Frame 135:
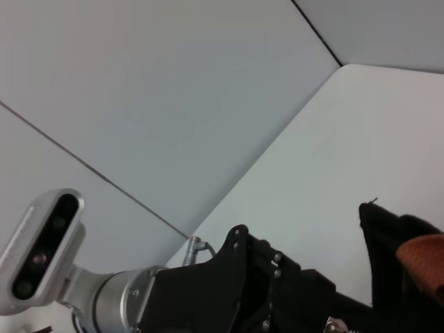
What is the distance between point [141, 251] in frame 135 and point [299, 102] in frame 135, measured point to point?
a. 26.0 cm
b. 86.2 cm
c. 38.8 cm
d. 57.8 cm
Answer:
c
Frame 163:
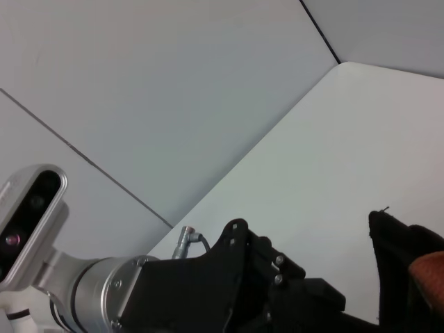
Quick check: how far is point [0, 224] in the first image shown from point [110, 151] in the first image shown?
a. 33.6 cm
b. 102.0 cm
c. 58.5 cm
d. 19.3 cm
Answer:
d
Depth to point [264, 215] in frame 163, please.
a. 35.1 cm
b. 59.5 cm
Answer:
b
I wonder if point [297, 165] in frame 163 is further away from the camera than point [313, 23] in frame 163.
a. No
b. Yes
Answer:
a
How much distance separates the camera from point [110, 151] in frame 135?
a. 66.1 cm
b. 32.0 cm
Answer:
a
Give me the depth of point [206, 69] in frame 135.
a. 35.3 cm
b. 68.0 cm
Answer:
b
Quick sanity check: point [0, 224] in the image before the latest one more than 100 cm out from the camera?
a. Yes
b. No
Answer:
b
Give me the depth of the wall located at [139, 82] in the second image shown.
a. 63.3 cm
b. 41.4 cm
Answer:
a
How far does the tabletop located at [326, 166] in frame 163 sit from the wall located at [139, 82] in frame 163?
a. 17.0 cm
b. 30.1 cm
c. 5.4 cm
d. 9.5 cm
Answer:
b
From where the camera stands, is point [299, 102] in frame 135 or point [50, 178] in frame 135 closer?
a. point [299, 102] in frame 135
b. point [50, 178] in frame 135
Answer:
b
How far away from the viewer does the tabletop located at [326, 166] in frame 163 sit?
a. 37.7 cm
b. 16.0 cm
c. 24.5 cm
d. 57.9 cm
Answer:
d
